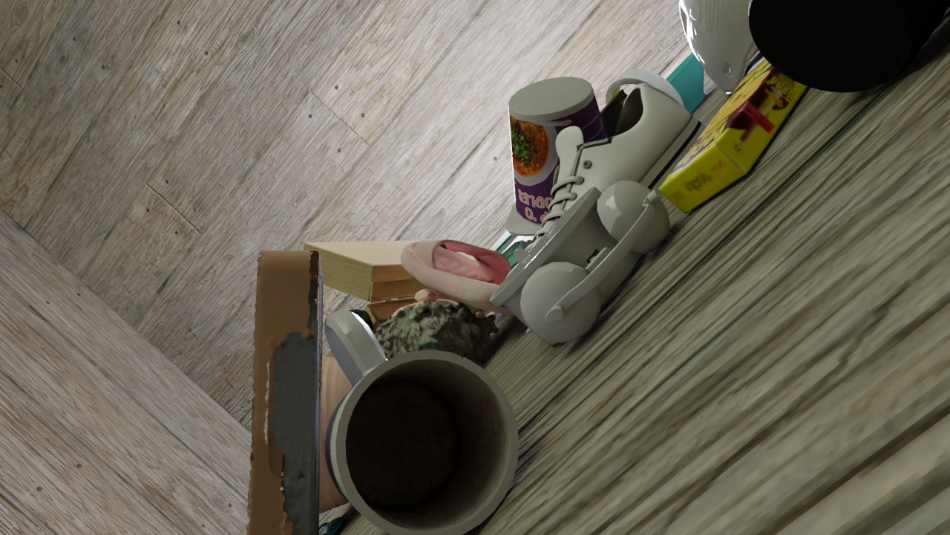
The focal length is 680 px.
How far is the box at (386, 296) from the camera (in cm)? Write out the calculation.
Opposite edges: (305, 245), (484, 358)
Actual size parallel to the image plane ≈ 27.9 cm
Size in pixels = √((484 − 305)² + (358 − 245)²) = 212 px
Distance = focal length × actual size / size in pixels = 680 × 27.9 / 212 = 89.5 cm
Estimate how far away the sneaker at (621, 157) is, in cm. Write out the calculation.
Opposite edges: (670, 84), (550, 216)
Actual size parallel to the image plane ≈ 15.5 cm
Size in pixels = √((670 − 550)² + (216 − 84)²) = 178 px
Distance = focal length × actual size / size in pixels = 680 × 15.5 / 178 = 59.2 cm
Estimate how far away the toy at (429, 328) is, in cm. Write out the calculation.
Opposite edges: (377, 326), (496, 334)
Actual size parallel to the image plane ≈ 12.4 cm
Size in pixels = √((496 − 377)² + (334 − 326)²) = 119 px
Distance = focal length × actual size / size in pixels = 680 × 12.4 / 119 = 70.9 cm
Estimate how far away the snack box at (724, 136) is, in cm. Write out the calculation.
Opposite edges: (785, 76), (678, 209)
Actual size parallel to the image plane ≈ 10.9 cm
Size in pixels = √((785 − 678)² + (209 − 76)²) = 171 px
Distance = focal length × actual size / size in pixels = 680 × 10.9 / 171 = 43.3 cm
